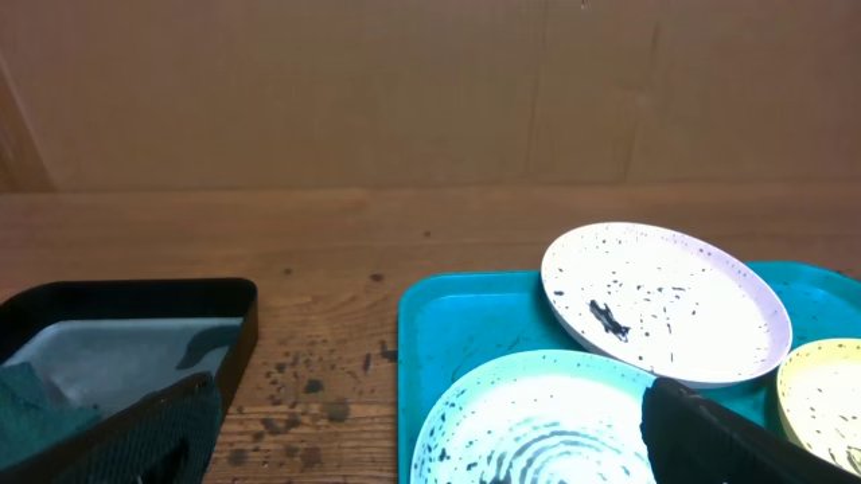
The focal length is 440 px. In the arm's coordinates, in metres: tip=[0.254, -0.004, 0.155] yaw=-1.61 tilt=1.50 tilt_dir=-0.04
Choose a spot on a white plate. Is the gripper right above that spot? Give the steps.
White plate: pixel (704, 315)
Going straight down, the gripper lands: below the picture
Error right in the picture ≈ 0.224 m
Error up in the picture ≈ 0.212 m
Picture right, in the arm's axes = (cos(yaw), sin(yaw)) = (cos(-1.61), sin(-1.61)) = (-0.039, -0.999)
Picture up, in the arm's axes = (-sin(yaw), cos(yaw)) = (0.999, -0.039)
Move = error right × picture right + error up × picture up = 0.224 × (-0.039, -0.999) + 0.212 × (0.999, -0.039) = (0.203, -0.232) m
Target = tip + move = (0.254, -0.004) + (0.203, -0.232) = (0.457, -0.236) m
Distance to move = √(0.203² + (-0.232)²) = 0.308 m
Lined up (within 0.02 m)? 0.308 ≥ 0.02, so no
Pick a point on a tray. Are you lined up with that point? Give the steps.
Tray: pixel (476, 315)
Going straight down, the gripper lands: below the picture
Error right in the picture ≈ 0.040 m
Error up in the picture ≈ 0.224 m
Picture right, in the arm's axes = (cos(yaw), sin(yaw)) = (cos(-1.61), sin(-1.61)) = (-0.039, -0.999)
Picture up, in the arm's axes = (-sin(yaw), cos(yaw)) = (0.999, -0.039)
Move = error right × picture right + error up × picture up = 0.040 × (-0.039, -0.999) + 0.224 × (0.999, -0.039) = (0.222, -0.049) m
Target = tip + move = (0.254, -0.004) + (0.222, -0.049) = (0.476, -0.053) m
Distance to move = √(0.222² + (-0.049)²) = 0.227 m
Lined up (within 0.02 m)? 0.227 ≥ 0.02, so no
